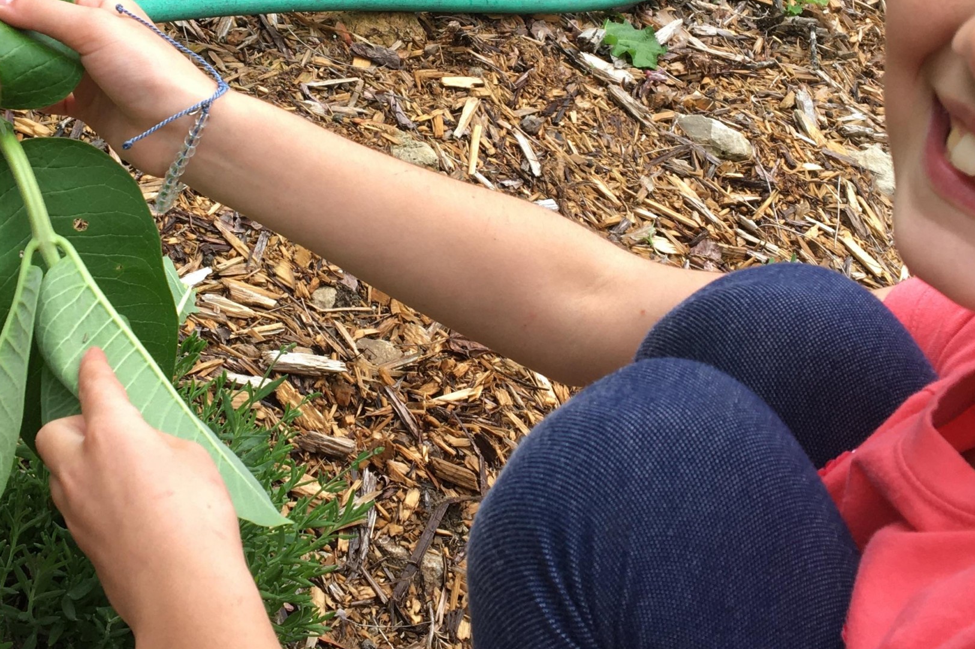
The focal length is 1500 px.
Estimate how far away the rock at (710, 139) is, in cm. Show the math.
Edges: (677, 115), (754, 158)
True size ≈ 13.9 cm
Size in pixels = √((754 − 677)² + (158 − 115)²) = 88 px
Depth = focal length × true size / size in pixels = 1500 × 13.9 / 88 = 236.9 cm
